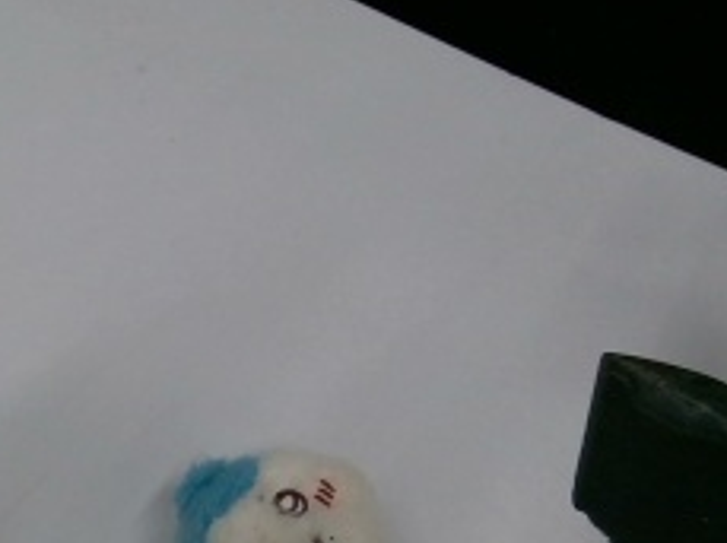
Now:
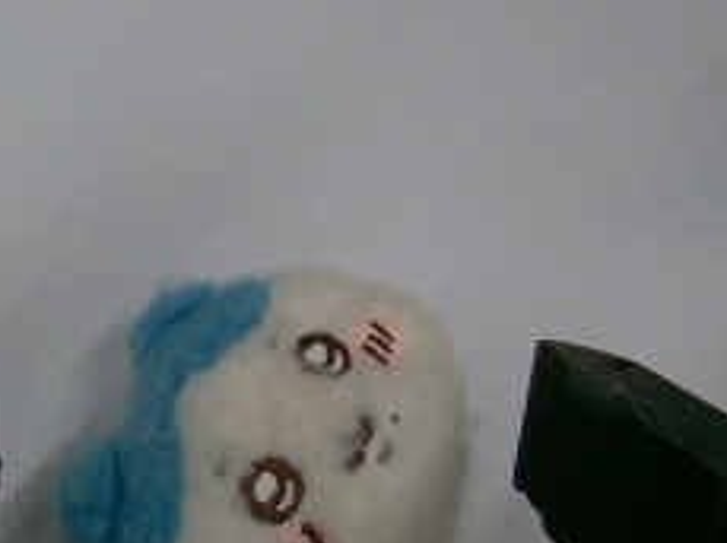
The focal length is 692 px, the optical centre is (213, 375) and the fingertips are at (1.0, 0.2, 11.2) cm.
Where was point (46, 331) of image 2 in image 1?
[117, 497]
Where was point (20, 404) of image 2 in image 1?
out of view
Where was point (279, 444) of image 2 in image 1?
out of view
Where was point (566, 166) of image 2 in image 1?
[466, 355]
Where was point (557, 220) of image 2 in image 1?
[460, 394]
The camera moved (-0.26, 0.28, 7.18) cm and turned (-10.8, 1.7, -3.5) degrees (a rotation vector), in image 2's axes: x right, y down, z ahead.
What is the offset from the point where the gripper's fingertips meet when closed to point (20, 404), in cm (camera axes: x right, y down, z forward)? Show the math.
Match in image 1: out of view, so can't triangulate
Depth ≈ 12.0 cm
Right of the camera = (x - centre x) · depth / focal length = (20 - 213) · 12.0 / 692 = -3.3 cm
Down from the camera = (y - centre y) · depth / focal length = (404 - 375) · 12.0 / 692 = 0.5 cm
Offset = (right, down, depth) - fingertips = (-3.3, 0.5, 12.0) - (1.0, 0.2, 11.2) = (-4.3, 0.3, 0.8) cm
Between the fingers? maybe
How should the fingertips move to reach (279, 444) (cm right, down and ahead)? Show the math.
Match in image 1: out of view, so can't triangulate
Depth ≈ 8.9 cm
Right of the camera = (x - centre x) · depth / focal length = (279 - 213) · 8.9 / 692 = 0.8 cm
Down from the camera = (y - centre y) · depth / focal length = (444 - 375) · 8.9 / 692 = 0.9 cm
Offset = (right, down, depth) - fingertips = (0.8, 0.9, 8.9) - (1.0, 0.2, 11.2) = (-0.2, 0.7, -2.3) cm
Between the fingers? yes
